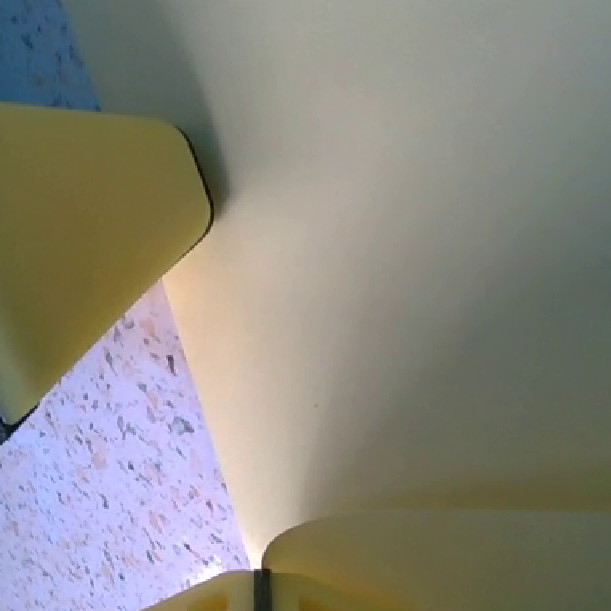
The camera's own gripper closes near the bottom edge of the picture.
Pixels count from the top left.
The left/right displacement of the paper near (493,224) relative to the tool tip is 0.022 meters right.
